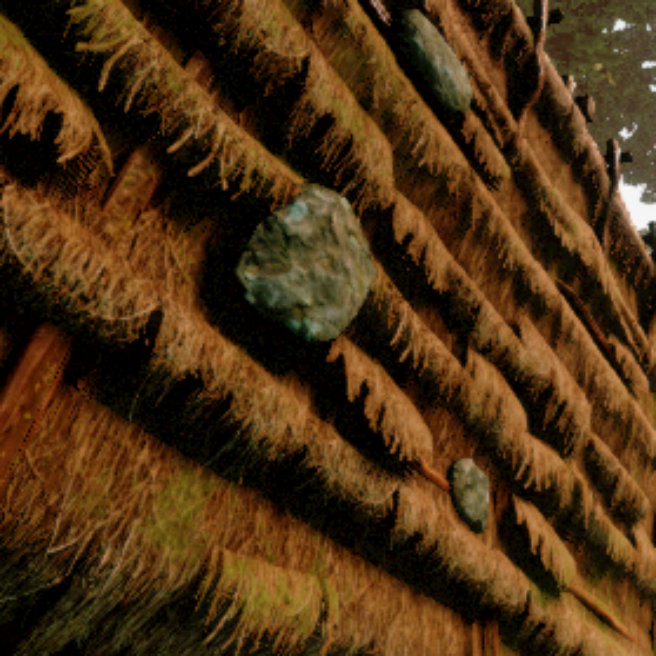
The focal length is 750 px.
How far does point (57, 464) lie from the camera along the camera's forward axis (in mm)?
3242

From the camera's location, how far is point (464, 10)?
6507mm

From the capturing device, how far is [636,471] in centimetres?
871

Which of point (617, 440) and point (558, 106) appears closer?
point (558, 106)

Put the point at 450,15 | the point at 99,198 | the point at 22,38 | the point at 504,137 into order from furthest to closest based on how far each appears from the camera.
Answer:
the point at 504,137 → the point at 450,15 → the point at 99,198 → the point at 22,38

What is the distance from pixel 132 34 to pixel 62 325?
139 cm

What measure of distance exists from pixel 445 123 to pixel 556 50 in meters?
42.6

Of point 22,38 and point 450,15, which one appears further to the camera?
point 450,15

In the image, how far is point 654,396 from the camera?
32.2ft

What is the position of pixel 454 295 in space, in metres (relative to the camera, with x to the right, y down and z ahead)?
(1.00, -0.27, 5.72)

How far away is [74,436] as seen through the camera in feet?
10.9

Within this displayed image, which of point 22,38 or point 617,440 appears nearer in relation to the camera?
point 22,38

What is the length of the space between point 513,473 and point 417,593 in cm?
165

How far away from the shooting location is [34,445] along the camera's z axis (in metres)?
3.17

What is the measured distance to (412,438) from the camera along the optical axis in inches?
189

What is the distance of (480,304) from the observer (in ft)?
20.4

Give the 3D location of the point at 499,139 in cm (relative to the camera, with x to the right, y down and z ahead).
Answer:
(157, -171, 651)

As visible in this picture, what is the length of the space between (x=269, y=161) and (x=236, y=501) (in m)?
1.79

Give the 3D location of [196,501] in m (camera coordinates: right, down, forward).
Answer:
(-0.59, 0.79, 3.78)

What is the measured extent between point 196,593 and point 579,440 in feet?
15.2

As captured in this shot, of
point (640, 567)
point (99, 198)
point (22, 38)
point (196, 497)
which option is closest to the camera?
point (22, 38)

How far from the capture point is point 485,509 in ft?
18.8

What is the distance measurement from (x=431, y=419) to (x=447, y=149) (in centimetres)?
205
